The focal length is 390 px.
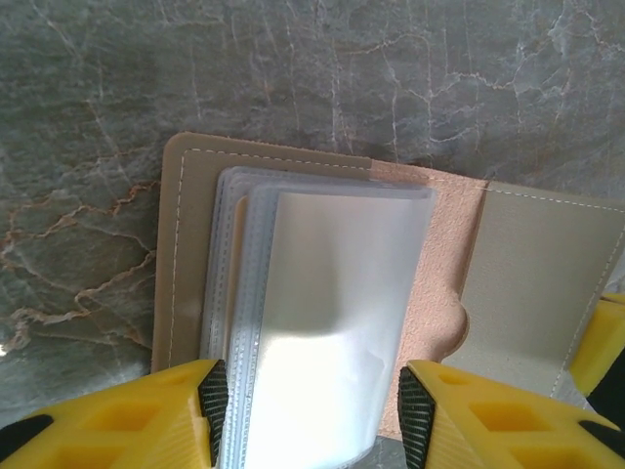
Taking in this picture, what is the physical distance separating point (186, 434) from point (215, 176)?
56 mm

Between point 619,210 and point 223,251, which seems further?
point 619,210

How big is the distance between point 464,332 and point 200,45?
0.126 metres

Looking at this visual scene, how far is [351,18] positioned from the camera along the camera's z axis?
3.92 inches

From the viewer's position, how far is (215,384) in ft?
0.286

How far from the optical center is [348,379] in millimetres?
117

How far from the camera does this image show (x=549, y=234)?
12.7 cm

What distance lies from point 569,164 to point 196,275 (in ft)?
0.548

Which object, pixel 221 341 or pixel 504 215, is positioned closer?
pixel 221 341

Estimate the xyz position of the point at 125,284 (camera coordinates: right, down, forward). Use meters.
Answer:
(-0.044, 0.012, 0.092)

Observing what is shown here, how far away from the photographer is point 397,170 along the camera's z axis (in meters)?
0.119

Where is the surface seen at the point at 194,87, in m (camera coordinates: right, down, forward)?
(-0.026, -0.033, 0.087)

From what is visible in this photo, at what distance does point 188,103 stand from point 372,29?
0.177ft

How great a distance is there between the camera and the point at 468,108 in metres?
0.129

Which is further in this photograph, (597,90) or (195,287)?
(597,90)

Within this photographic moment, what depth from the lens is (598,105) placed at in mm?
166

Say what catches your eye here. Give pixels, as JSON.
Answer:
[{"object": "clear plastic sleeves", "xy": [332, 293]}]

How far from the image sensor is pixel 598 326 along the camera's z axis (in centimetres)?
13.9
